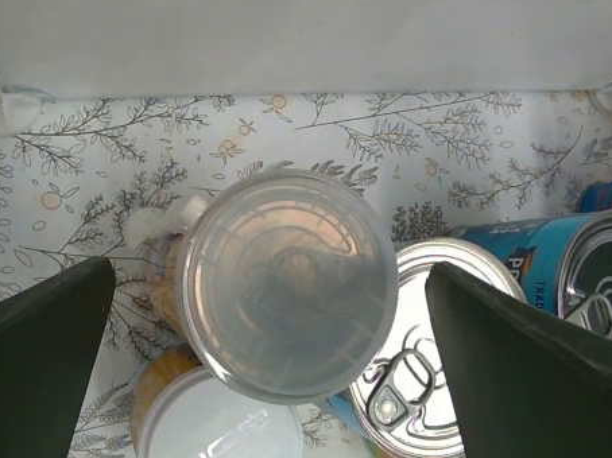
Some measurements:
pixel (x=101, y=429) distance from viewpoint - 25.6cm
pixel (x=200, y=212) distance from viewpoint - 13.7cm
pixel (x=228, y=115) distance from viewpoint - 28.9cm
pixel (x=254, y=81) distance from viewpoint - 26.7cm
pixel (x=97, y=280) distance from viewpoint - 14.0cm
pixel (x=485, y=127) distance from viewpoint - 35.4cm
